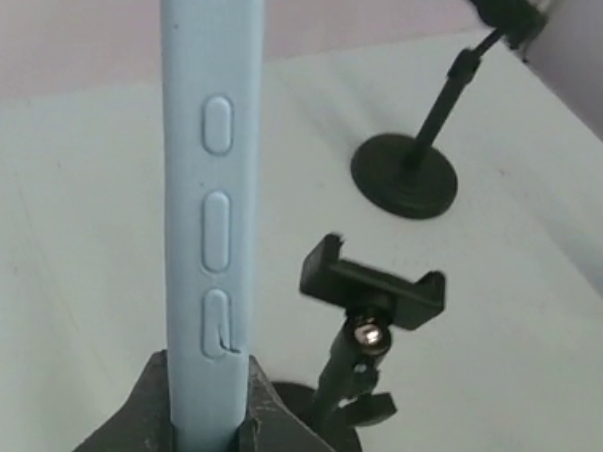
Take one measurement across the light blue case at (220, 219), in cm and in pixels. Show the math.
Actual size ≈ 1.3 cm
Opposite edges: (166, 219), (254, 219)
Apparent size = 254 - 166 = 88 px
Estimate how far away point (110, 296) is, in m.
0.535
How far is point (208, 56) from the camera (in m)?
0.084
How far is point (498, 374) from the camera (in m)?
0.547
